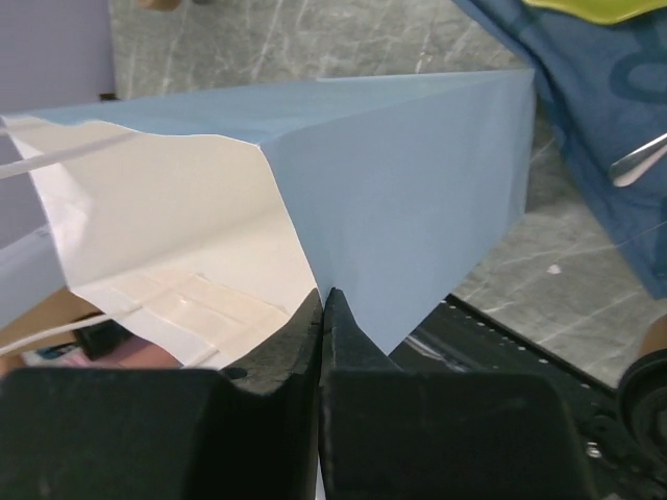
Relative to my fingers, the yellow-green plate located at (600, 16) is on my right.
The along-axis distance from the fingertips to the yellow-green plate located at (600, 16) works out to 189mm.
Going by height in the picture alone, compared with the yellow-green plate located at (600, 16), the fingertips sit lower.
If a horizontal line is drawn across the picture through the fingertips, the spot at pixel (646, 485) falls below it.
